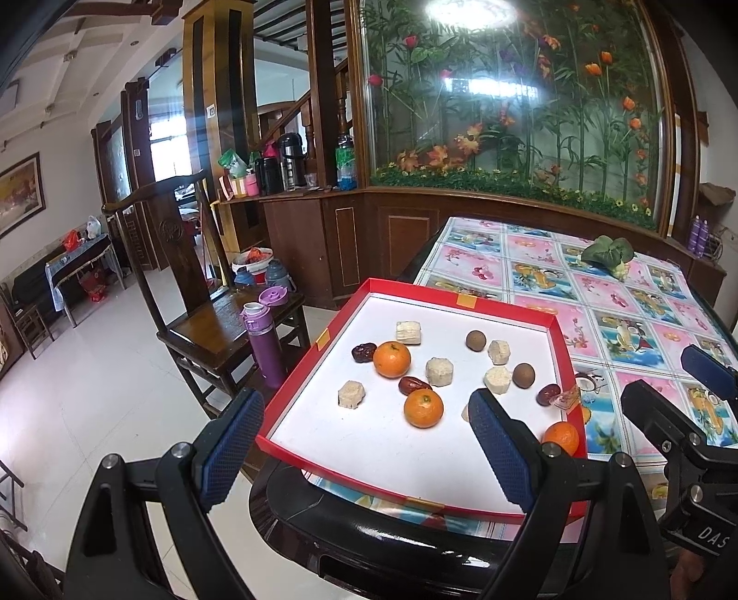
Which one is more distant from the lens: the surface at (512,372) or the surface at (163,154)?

the surface at (163,154)

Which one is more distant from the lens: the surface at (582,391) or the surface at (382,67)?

the surface at (382,67)

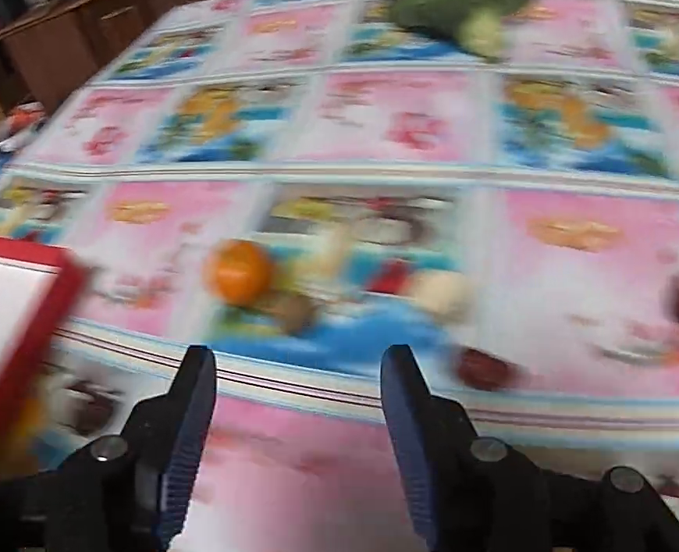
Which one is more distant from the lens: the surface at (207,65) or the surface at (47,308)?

the surface at (207,65)

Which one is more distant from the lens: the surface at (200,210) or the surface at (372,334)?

the surface at (200,210)

